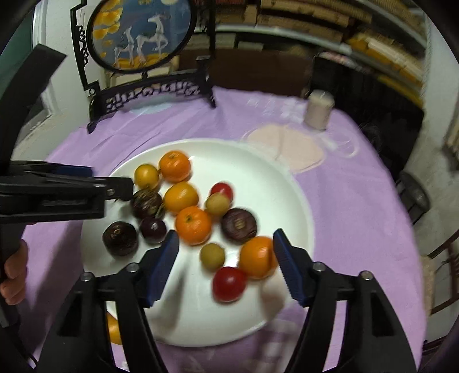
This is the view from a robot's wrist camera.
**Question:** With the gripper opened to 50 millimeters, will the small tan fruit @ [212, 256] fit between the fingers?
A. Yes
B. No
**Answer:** A

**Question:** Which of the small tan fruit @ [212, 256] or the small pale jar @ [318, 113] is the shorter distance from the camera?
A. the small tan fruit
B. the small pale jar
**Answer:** A

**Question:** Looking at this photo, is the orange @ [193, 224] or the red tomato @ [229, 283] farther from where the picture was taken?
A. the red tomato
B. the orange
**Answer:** B

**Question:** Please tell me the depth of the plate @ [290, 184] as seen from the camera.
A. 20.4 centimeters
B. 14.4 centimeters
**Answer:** A

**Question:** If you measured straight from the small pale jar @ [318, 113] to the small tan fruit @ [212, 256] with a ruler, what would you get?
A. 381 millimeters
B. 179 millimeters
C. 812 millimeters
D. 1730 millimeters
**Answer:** A

